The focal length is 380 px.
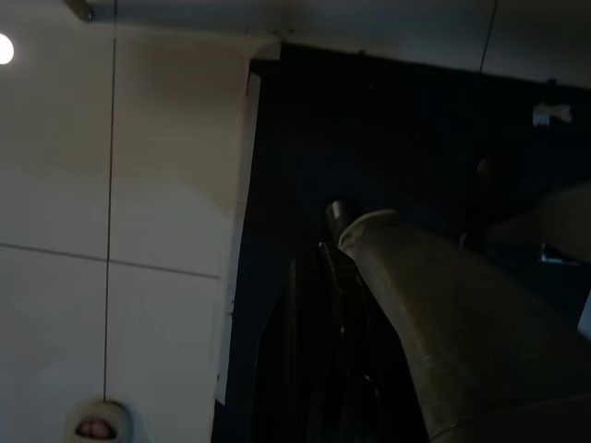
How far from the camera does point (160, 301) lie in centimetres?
64.0

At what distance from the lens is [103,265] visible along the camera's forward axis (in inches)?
24.98

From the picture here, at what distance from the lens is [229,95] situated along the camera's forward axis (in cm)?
57.2

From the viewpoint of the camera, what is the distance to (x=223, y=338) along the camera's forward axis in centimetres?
64.6

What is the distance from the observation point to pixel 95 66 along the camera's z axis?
1.871 ft

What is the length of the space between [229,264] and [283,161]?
19.3 centimetres

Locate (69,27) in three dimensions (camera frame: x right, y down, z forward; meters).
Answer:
(-0.348, -0.292, 0.558)

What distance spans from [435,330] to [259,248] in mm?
511

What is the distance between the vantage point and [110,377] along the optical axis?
0.66m

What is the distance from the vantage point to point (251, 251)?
2.018ft

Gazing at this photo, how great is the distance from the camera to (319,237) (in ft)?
1.99

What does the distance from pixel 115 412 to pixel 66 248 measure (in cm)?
31.2

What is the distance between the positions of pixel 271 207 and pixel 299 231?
0.06m

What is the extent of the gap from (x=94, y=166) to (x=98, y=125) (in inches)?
2.60

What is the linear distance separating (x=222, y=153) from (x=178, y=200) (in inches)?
4.19

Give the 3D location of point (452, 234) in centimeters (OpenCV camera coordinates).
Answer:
(23.9, 2.2, 58.2)

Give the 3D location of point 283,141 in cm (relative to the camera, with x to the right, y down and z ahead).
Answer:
(-2.6, -12.3, 57.9)

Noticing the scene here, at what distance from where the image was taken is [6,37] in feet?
1.84
